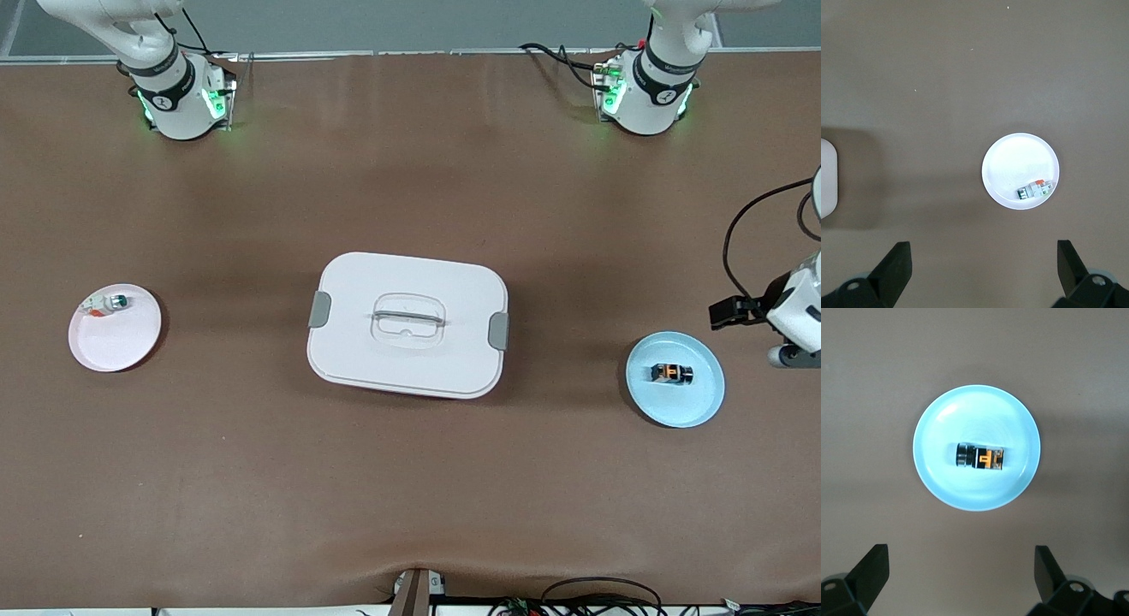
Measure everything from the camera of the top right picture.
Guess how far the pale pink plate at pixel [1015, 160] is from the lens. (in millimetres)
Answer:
602
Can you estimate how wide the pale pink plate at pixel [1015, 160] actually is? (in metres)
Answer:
0.186
